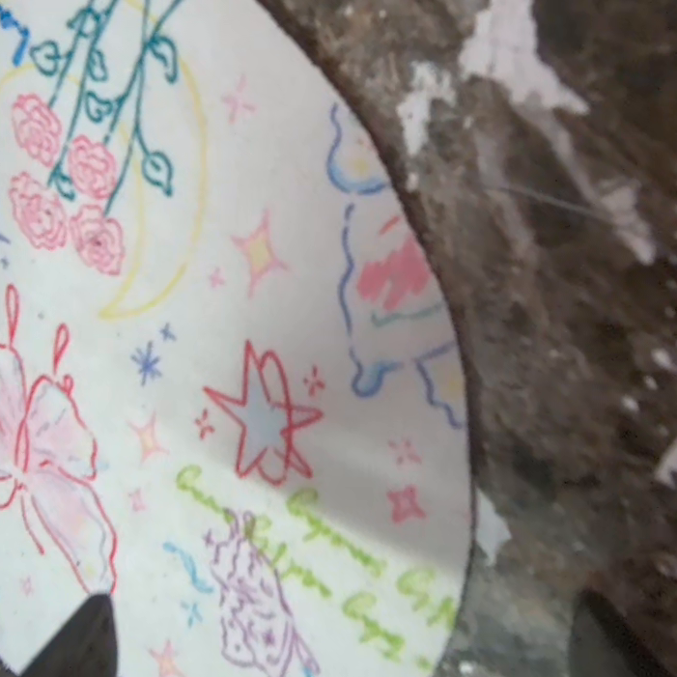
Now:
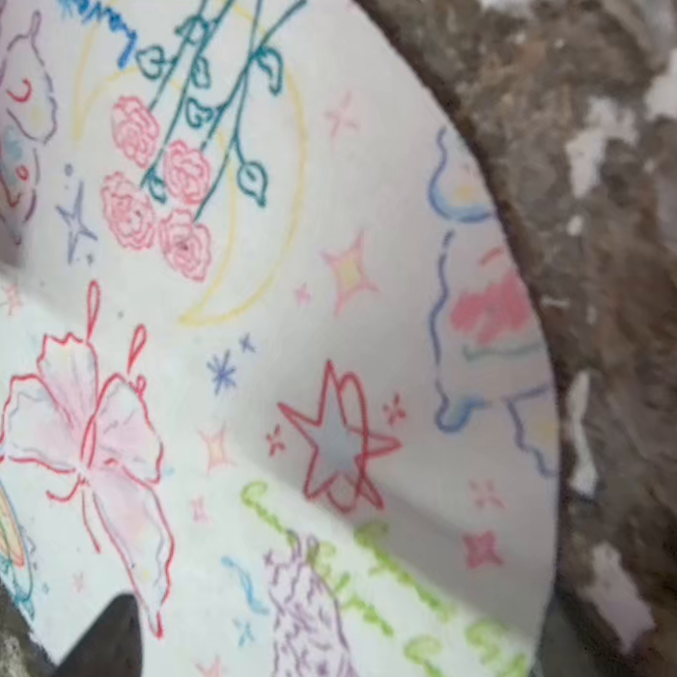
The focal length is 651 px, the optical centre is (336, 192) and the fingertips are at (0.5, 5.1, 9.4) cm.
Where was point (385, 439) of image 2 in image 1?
[308, 411]
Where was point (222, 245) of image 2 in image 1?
[134, 237]
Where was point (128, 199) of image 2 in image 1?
[37, 199]
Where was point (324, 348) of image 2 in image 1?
[241, 329]
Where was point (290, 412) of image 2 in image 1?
[215, 395]
